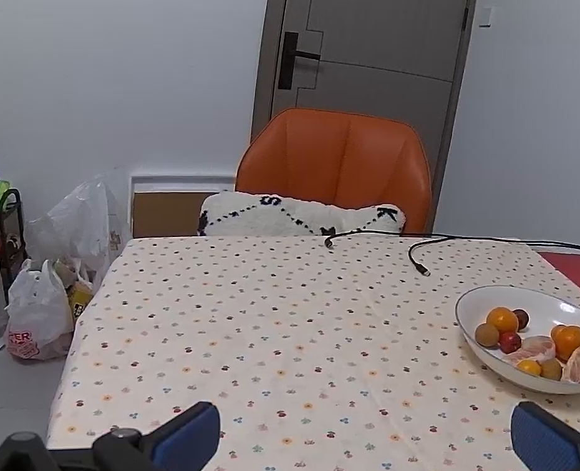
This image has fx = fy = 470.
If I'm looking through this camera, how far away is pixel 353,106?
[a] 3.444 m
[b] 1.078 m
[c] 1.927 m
c
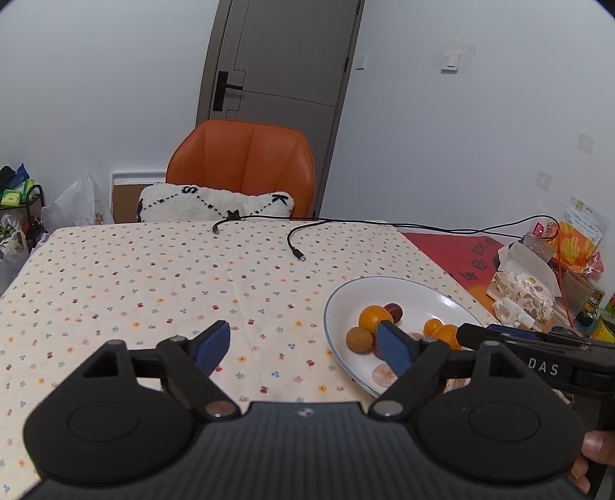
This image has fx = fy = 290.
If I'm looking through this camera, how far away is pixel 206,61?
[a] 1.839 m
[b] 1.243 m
b
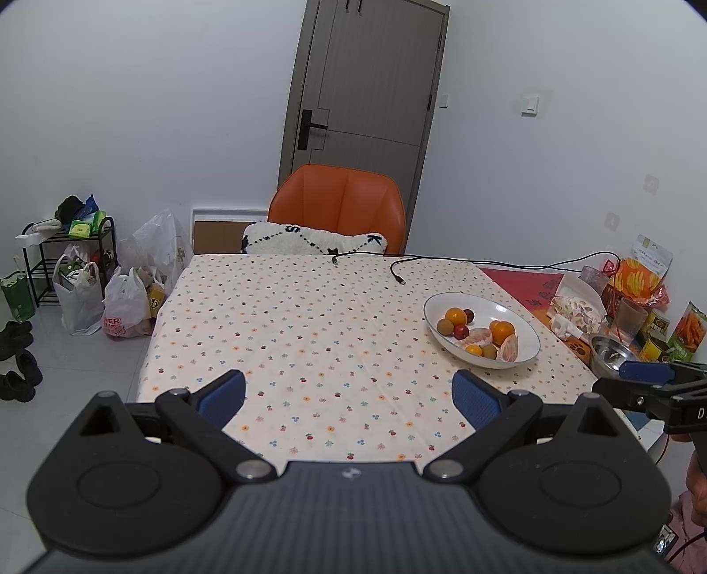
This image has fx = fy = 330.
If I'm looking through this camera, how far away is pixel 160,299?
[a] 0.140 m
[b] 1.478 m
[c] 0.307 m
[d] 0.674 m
b
